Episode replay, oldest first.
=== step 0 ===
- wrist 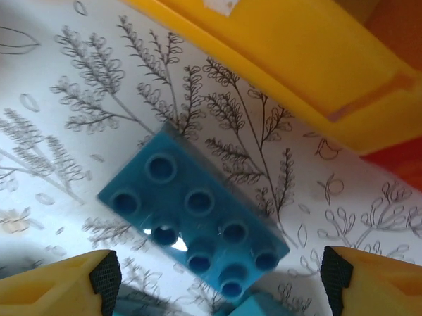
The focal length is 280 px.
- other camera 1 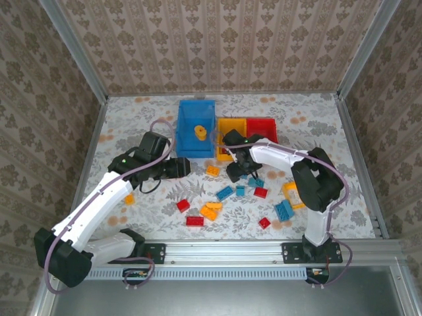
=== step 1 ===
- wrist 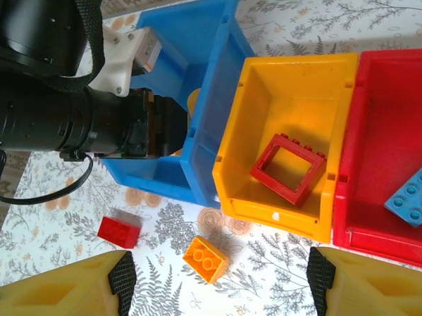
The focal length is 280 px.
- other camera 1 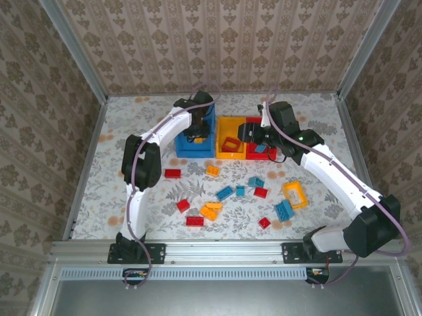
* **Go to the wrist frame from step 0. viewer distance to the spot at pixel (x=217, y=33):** 0.063 metres
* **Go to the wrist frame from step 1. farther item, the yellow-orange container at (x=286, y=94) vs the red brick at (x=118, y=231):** the red brick
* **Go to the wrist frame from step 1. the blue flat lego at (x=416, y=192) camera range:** 0.243 metres
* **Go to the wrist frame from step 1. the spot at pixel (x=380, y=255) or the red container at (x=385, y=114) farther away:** the red container at (x=385, y=114)
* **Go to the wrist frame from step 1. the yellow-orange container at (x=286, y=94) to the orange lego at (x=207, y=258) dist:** 0.224 metres
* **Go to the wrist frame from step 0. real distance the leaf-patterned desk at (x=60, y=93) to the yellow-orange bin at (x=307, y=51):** 0.082 metres
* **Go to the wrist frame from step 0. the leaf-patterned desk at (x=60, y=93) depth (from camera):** 0.096 metres
